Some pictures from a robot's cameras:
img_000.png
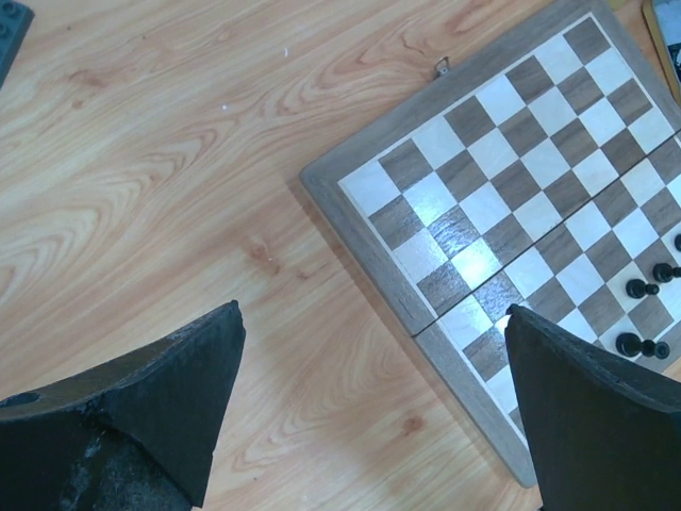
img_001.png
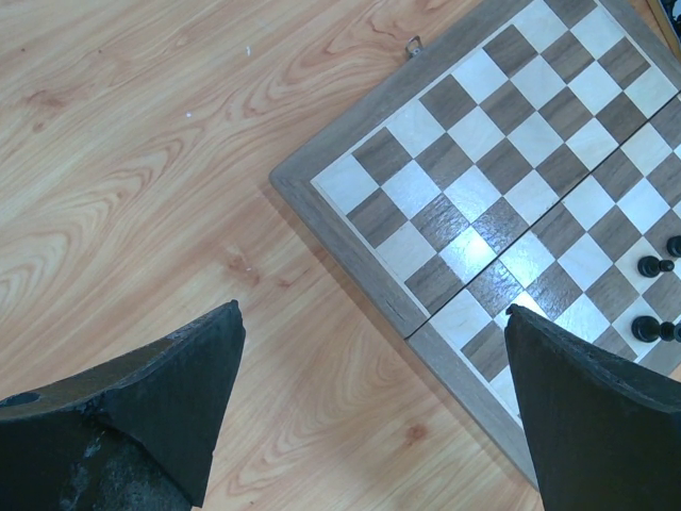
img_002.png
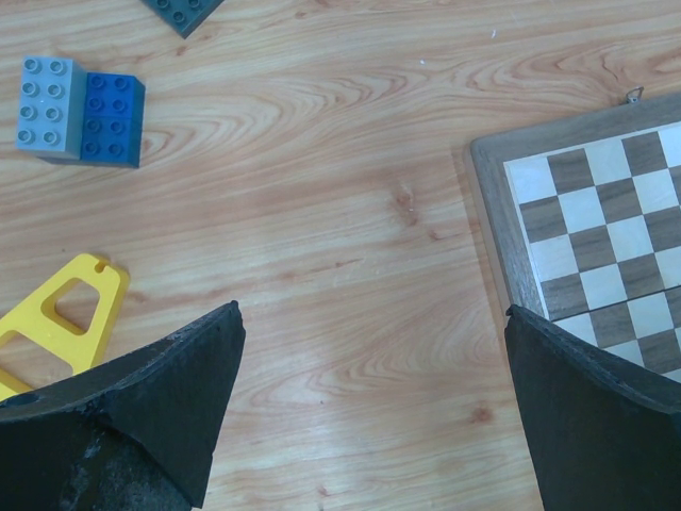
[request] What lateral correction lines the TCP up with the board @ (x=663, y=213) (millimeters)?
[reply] Maybe 216 mm right.
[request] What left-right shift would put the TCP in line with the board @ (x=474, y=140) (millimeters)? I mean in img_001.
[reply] 67 mm right.
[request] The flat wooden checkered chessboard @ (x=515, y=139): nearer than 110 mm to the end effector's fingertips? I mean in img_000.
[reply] no
